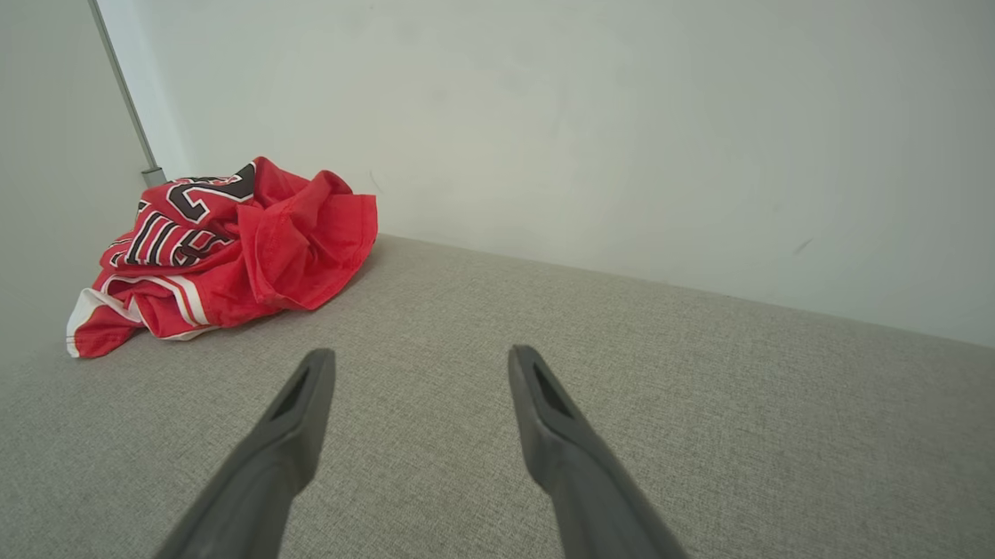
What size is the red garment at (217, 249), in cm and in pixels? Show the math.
Physical size: about 25.5 cm
Edge pixels: (97, 278), (375, 212)
Size in pixels = sqrt((375 - 97)^2 + (278 - 212)^2) = 286 px
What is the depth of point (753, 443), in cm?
19.8
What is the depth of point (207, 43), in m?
0.766
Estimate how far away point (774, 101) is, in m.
0.380
